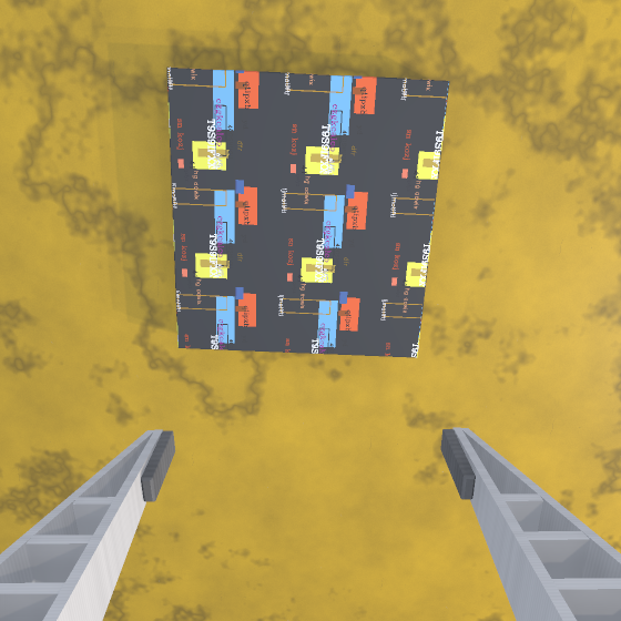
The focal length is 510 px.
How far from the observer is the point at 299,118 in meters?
0.34

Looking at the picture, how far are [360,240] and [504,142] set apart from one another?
0.13m

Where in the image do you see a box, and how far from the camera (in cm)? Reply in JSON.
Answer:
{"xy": [303, 209], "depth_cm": 36.4}

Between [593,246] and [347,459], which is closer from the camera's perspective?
[593,246]

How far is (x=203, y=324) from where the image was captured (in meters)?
0.39

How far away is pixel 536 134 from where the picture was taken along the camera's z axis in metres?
0.37

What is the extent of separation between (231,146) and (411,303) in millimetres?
173

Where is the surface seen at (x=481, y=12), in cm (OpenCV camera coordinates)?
(11.7, -20.4, 35.0)

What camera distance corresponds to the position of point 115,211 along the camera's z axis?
39.2cm

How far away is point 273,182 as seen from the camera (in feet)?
1.17

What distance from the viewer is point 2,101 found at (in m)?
0.37

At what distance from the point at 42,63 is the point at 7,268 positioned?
0.515 feet

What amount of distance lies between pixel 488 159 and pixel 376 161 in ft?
0.30

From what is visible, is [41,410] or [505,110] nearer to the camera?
[505,110]

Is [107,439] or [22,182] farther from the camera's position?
[107,439]

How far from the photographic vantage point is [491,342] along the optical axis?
0.42 meters

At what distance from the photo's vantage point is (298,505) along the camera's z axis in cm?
47.5

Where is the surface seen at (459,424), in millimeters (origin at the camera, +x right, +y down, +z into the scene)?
(131, 100, 449)
